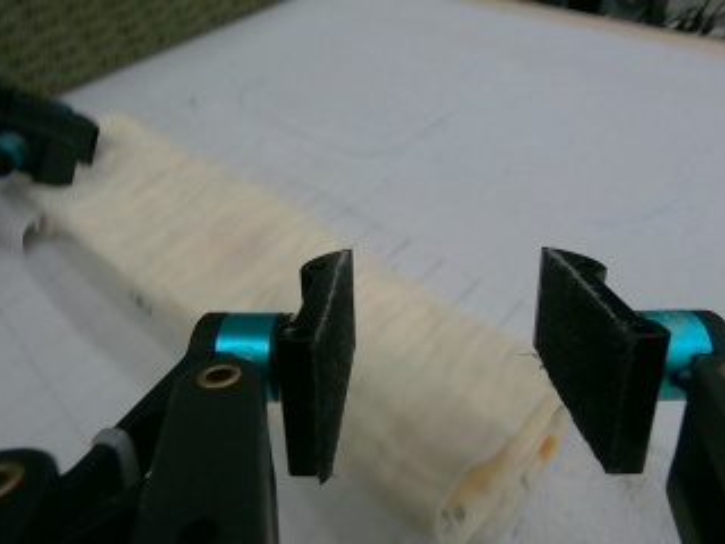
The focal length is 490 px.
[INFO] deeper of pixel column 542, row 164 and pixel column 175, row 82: Pixel column 175, row 82
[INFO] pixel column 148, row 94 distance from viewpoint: 36.8cm
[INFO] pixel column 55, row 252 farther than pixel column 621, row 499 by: 11.4cm
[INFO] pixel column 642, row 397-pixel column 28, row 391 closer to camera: Pixel column 642, row 397
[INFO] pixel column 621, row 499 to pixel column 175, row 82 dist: 38.1cm
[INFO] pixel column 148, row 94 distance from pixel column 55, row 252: 16.8cm
